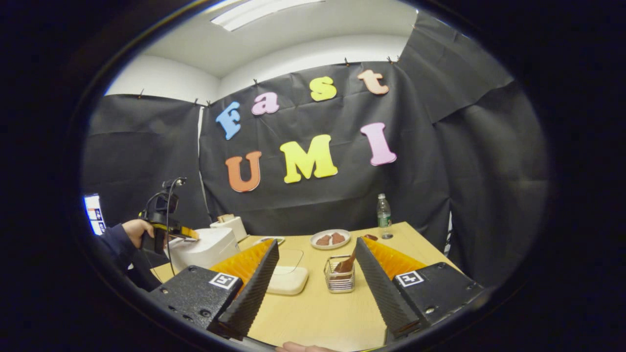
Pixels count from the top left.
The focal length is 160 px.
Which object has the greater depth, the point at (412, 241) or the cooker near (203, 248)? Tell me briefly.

The point at (412, 241).

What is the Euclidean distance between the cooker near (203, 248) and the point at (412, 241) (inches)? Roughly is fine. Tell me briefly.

Roughly 31 inches in a straight line.

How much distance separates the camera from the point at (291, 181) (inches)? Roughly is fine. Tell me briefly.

Depth: 41 inches.

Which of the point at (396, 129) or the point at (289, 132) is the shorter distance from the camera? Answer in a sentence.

The point at (396, 129) is closer to the camera.

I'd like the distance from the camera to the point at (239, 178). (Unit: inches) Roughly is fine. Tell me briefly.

44 inches, roughly.

